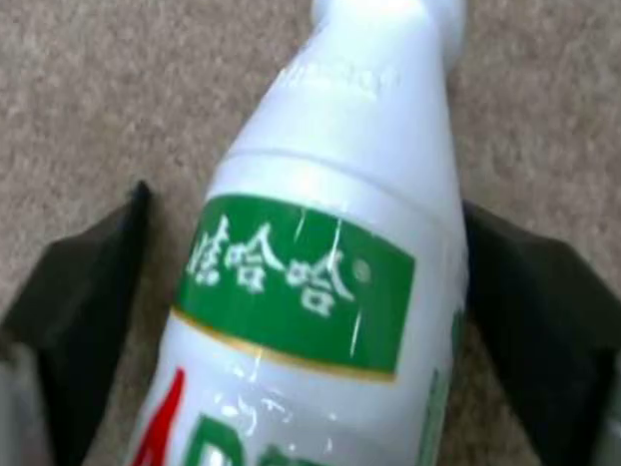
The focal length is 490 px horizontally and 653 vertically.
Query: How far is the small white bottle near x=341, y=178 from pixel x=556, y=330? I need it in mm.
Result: 46
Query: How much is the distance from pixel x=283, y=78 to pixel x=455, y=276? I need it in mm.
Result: 50
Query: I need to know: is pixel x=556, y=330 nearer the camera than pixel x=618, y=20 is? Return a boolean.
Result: True
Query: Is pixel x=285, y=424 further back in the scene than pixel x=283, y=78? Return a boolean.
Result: False
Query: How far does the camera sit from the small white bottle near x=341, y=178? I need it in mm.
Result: 93
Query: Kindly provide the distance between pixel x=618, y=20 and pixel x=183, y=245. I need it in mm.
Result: 136
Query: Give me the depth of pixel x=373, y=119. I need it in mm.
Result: 101
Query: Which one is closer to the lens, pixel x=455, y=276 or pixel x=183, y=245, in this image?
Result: pixel x=455, y=276
